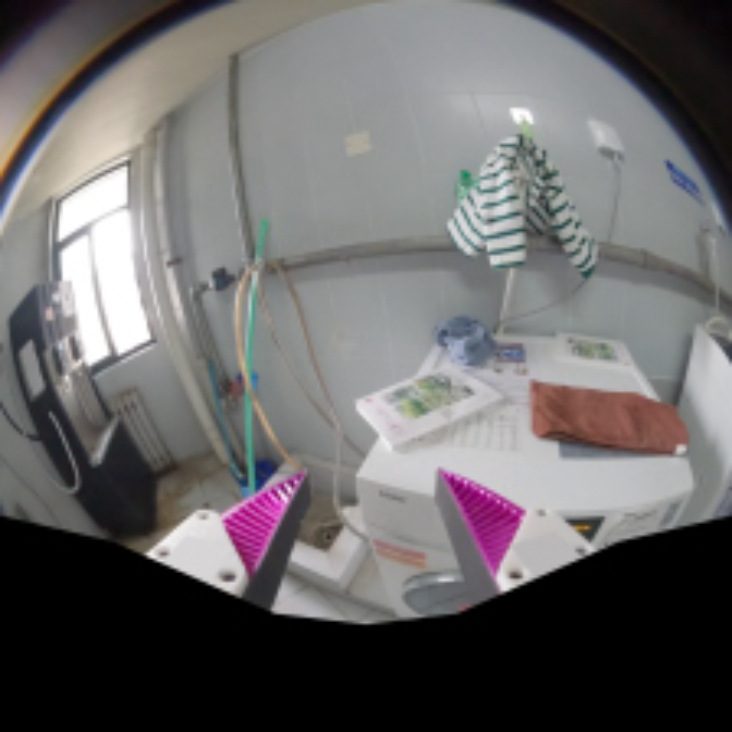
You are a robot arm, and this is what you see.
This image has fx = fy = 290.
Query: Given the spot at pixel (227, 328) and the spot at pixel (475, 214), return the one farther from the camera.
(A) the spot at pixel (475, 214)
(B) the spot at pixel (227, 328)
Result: B
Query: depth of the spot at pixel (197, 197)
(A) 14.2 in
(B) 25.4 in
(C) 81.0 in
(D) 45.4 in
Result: D
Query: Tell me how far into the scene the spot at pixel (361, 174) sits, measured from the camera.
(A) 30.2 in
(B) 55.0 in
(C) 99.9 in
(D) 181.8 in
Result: A
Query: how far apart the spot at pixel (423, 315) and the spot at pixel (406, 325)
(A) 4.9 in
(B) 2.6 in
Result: B
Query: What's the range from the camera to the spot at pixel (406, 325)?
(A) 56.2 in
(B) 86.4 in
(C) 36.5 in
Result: C
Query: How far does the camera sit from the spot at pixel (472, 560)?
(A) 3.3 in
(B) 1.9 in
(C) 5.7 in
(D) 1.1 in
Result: A
